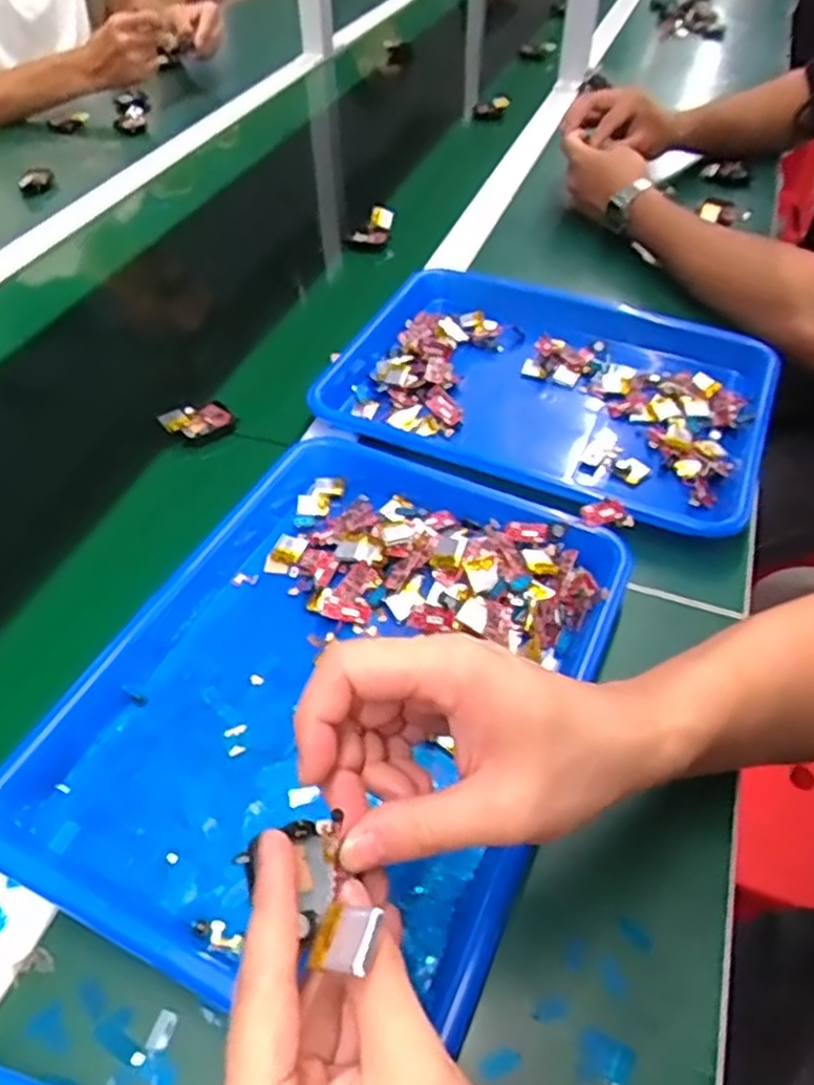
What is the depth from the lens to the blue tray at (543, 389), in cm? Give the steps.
Opposite edges: (319, 376), (756, 494)
Actual size parallel to the image plane ≈ 38.1 cm
Apparent size = √((756 - 319)² + (494 - 376)²) = 453 px
Focal length ≈ 740 px
Distance = focal length · actual size / apparent size = 740 · 38.1 / 453 = 62.2 cm
